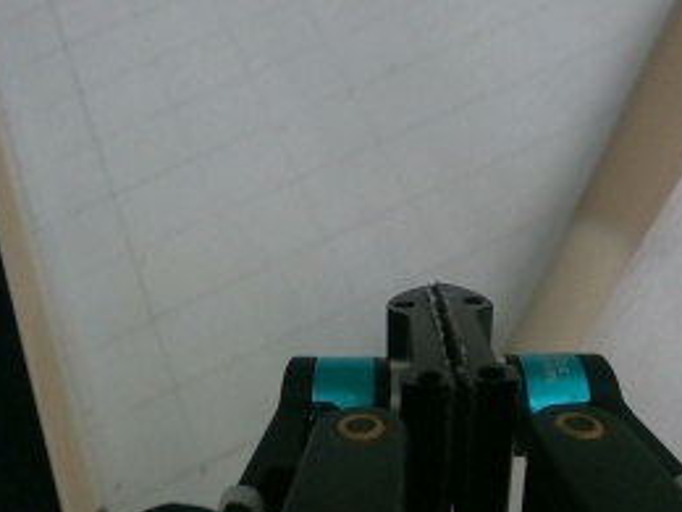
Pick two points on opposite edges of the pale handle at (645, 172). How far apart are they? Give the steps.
Actual size ≈ 1.9 cm
Edge pixels: (603, 149), (672, 188)
Size in the image = √((672 - 603)² + (188 - 149)²) = 79 px
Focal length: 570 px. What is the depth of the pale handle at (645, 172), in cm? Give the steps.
Distance = focal length · actual size / size in the image = 570 · 1.9 / 79 = 13.7 cm
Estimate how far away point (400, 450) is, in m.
0.065
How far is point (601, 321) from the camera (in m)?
0.132
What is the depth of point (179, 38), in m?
0.171
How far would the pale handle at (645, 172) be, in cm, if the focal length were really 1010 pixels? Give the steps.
Distance = focal length · actual size / size in the image = 1010 · 1.9 / 79 = 24.3 cm
